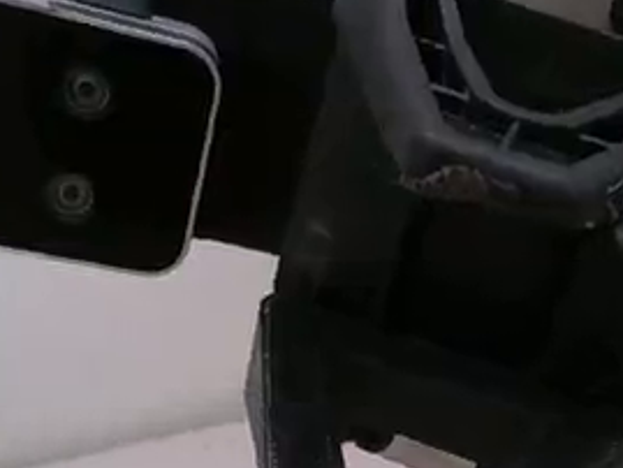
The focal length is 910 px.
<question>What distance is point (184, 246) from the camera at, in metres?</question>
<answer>0.173 metres</answer>
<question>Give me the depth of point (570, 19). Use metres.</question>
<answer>0.131 metres</answer>
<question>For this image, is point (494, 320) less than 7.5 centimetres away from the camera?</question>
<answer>no</answer>
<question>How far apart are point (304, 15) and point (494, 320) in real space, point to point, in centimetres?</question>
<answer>6.6 centimetres</answer>
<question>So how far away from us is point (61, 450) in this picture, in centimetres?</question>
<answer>95.3 centimetres</answer>
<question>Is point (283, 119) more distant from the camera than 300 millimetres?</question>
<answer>no</answer>
